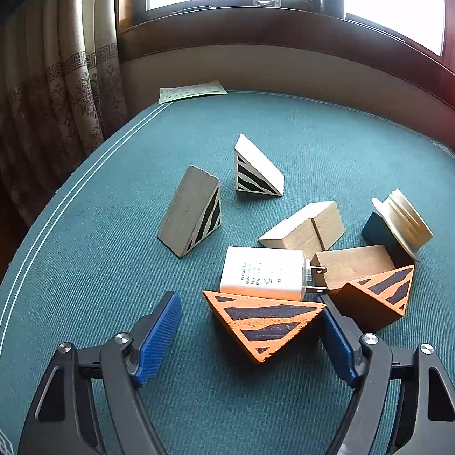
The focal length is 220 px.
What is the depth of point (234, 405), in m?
0.09
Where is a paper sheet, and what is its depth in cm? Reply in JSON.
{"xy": [193, 92], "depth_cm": 37.6}
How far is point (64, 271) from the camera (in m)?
0.13
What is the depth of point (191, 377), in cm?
9.4
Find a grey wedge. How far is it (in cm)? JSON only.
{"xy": [193, 210], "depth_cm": 13.5}
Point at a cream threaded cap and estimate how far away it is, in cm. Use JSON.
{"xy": [404, 224], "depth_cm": 12.0}
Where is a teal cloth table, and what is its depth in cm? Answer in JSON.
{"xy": [315, 140], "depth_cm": 25.5}
